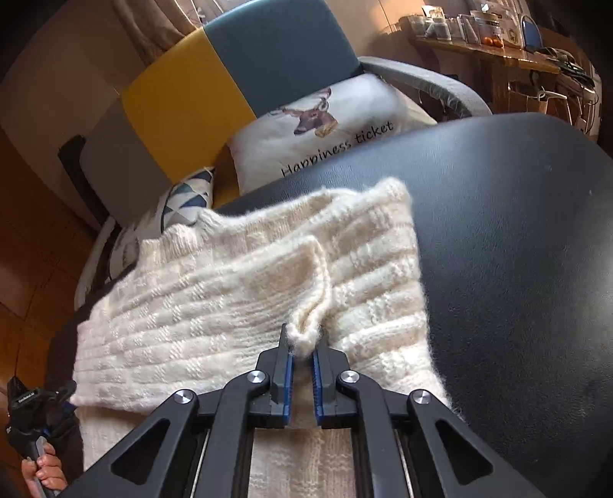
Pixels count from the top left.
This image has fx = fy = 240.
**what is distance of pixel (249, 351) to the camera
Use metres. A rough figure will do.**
Approximately 0.14 metres.

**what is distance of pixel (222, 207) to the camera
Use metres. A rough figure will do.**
Approximately 0.29 metres.

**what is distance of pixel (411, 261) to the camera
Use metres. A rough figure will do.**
Approximately 0.12 metres.

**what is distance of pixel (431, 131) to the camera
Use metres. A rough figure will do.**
Approximately 0.21 metres.

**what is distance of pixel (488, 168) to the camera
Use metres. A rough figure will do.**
Approximately 0.15 metres.

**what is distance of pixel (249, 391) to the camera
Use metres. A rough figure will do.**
Approximately 0.07 metres.

